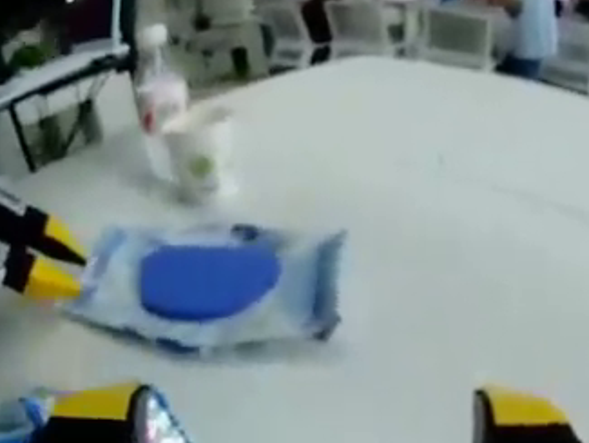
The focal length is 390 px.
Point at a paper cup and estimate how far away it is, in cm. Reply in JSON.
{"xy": [200, 138], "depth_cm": 33.0}
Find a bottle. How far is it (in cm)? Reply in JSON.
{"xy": [160, 89], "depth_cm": 36.7}
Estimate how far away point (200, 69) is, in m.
4.417
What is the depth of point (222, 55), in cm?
441.7
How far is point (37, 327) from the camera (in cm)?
23.9
